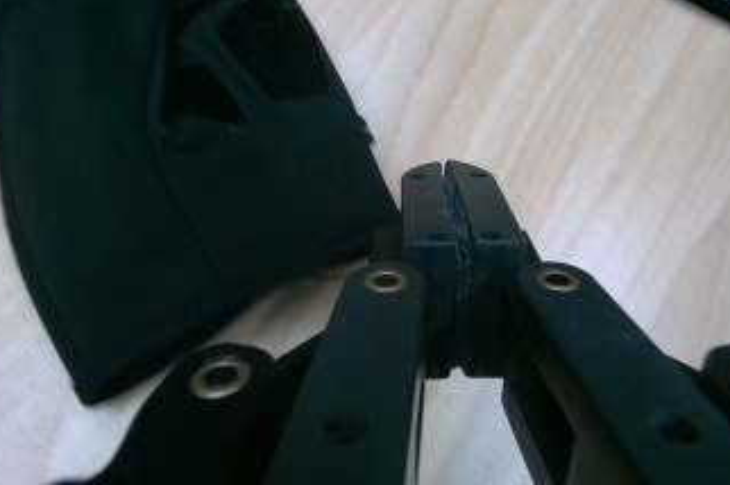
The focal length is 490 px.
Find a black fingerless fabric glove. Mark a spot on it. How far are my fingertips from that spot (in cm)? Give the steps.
Where the fingertips would meet: pixel (454, 222), depth ≈ 11.2 cm
Black fingerless fabric glove: pixel (191, 182), depth ≈ 13.1 cm
Forward = object depth - fingertip depth = 13.1 - 11.2 = 1.9 cm
Right of the fingertips ≈ -6.8 cm
Down from the fingertips ≈ -1.0 cm
Straight-line distance = √(forward² + right² + down²) = √(1.9² + (-6.8)² + (-1.0)²) = 7.1 cm
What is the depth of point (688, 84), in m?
0.186
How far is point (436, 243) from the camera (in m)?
0.084
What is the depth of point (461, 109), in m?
0.168
